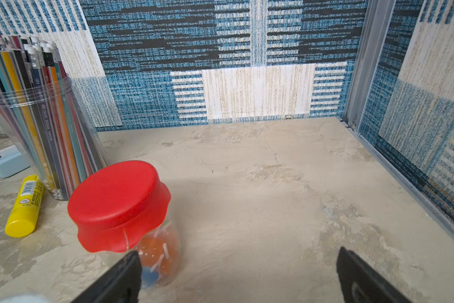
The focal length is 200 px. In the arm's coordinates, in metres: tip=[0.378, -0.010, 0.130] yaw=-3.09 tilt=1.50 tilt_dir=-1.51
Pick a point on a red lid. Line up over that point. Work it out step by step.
Red lid: pixel (118, 202)
Where the gripper would land: below the image
Offset right in the image ≈ -0.094 m
Offset up in the image ≈ 0.055 m
Image right, in the arm's axes = (cos(yaw), sin(yaw)) = (cos(-3.09), sin(-3.09)) = (-0.999, -0.052)
Image up, in the arm's axes = (-sin(yaw), cos(yaw)) = (0.052, -0.999)
Move = offset right × image right + offset up × image up = -0.094 × (-0.999, -0.052) + 0.055 × (0.052, -0.999) = (0.097, -0.050) m
New position = tip + move = (0.378, -0.010) + (0.097, -0.050) = (0.475, -0.060) m
Distance to move = √(0.097² + (-0.050)²) = 0.109 m
Lined up already (within 0.02 m)? 0.109 ≥ 0.02, so no
